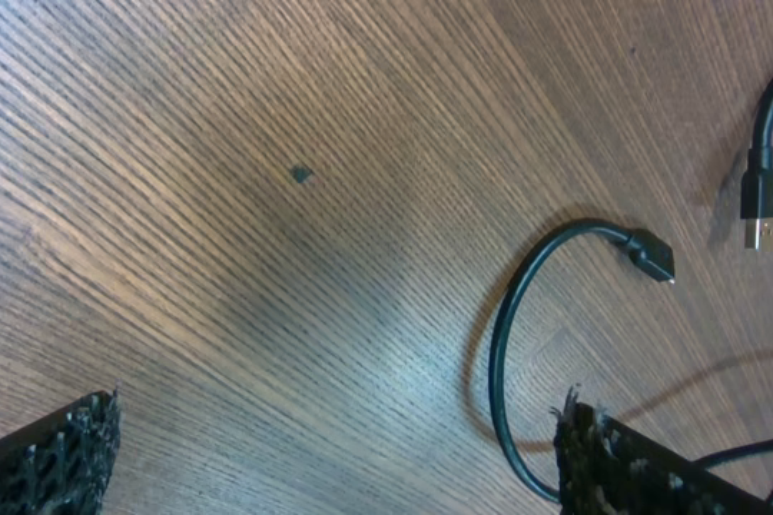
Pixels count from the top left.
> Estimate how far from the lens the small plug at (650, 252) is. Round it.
18 cm
